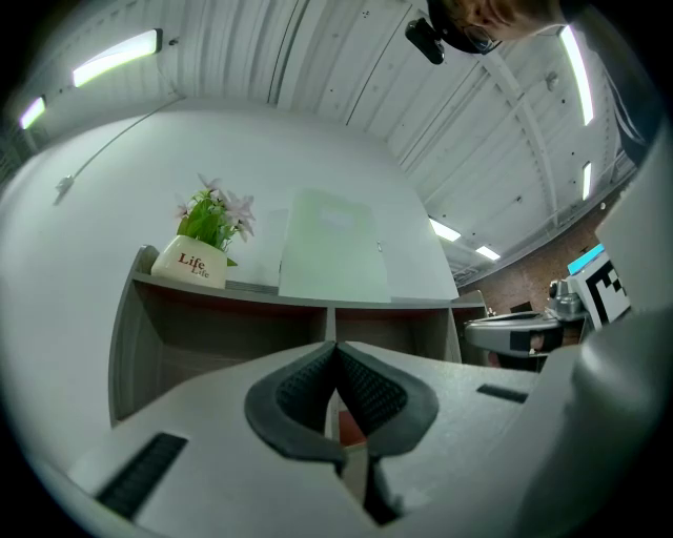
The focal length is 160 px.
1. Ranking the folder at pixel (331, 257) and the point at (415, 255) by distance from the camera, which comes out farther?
the point at (415, 255)
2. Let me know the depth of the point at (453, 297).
0.585m
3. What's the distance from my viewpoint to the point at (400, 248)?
0.581m
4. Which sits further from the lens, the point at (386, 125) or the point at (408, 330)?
the point at (386, 125)
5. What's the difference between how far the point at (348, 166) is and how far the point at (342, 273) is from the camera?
0.406m
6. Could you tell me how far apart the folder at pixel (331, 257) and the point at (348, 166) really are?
0.645m
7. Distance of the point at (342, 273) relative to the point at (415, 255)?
0.411m
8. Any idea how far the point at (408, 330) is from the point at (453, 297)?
0.330m
